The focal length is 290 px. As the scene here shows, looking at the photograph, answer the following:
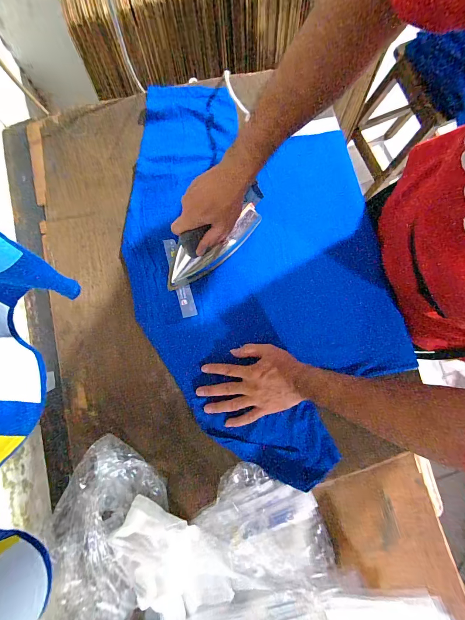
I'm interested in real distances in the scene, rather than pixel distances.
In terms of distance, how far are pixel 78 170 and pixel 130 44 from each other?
0.34 m

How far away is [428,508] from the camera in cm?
48.7

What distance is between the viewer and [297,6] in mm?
661

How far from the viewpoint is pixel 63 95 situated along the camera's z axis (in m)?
0.84

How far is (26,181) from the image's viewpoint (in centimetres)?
54.3

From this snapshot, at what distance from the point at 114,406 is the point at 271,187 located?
0.49 m

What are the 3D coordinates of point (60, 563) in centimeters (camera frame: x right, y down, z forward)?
(-22.4, 33.1, 37.7)

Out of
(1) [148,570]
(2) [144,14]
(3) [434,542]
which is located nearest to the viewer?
(1) [148,570]

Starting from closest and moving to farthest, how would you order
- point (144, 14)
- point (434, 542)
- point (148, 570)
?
1. point (148, 570)
2. point (434, 542)
3. point (144, 14)

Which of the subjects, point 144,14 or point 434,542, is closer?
point 434,542

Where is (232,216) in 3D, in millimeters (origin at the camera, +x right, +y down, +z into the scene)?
(0, -133, 410)

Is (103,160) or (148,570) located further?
(103,160)

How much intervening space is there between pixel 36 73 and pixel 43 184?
0.46m

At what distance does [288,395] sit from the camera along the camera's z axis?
18.26 inches

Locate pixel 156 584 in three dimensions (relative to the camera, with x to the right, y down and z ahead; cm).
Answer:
(-10.7, 38.6, 40.5)

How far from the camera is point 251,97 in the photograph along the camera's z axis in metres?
0.61

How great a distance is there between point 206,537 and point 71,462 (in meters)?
0.24

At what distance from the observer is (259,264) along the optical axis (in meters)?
0.55

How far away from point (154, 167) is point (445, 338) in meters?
0.61

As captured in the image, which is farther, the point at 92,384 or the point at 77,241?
the point at 77,241

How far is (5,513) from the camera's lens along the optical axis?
37.9 centimetres

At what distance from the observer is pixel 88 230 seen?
1.778 ft

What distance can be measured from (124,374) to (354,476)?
1.398 ft
